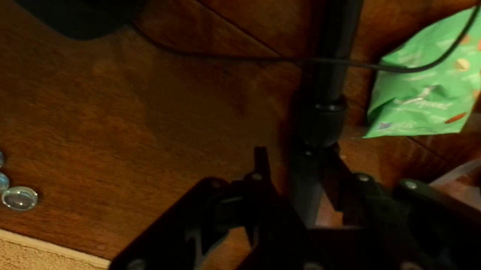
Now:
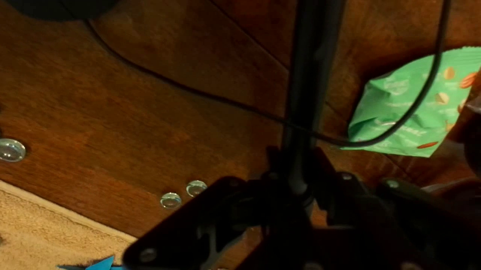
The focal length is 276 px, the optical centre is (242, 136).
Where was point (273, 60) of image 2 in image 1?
[276, 56]
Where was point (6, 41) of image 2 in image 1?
[4, 83]
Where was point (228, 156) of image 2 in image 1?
[246, 167]
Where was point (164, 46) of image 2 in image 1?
[164, 61]
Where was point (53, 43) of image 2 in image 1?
[51, 77]
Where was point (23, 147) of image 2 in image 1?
[35, 193]
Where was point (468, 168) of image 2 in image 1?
out of view
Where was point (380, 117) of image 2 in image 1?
[399, 96]
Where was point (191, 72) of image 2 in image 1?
[194, 84]
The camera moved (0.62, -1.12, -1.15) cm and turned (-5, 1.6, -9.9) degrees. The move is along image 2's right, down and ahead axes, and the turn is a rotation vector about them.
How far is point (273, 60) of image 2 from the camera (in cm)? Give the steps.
Match in image 1: (276, 56)
Lens distortion: small
Corrected for the turn = (276, 56) rotated by (5, -1.6, 9.9) degrees = (285, 36)
Shift in y = 36 - 60 = -24 px
Pixels from centre = 36 - 136 = -100 px
Depth = (focal length · move down - pixels from centre · move ahead) / shift = (276 · (-1.12) - (-100) · (-1.15)) / (-24) = (-309.12 - 115) / (-24) = -424.12 / (-24) = 17.7 cm
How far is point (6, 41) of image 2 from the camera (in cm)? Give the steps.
Match in image 1: (4, 83)
Lens distortion: small
Corrected for the turn = (4, 83) rotated by (5, -1.6, 9.9) degrees = (-1, 13)
Shift in y = 13 - 41 = -28 px
Pixels from centre = 13 - 136 = -123 px
Depth = (focal length · move down - pixels from centre · move ahead) / shift = (276 · (-1.12) - (-123) · (-1.15)) / (-28) = (-309.12 - 141.45) / (-28) = -450.57 / (-28) = 16.1 cm
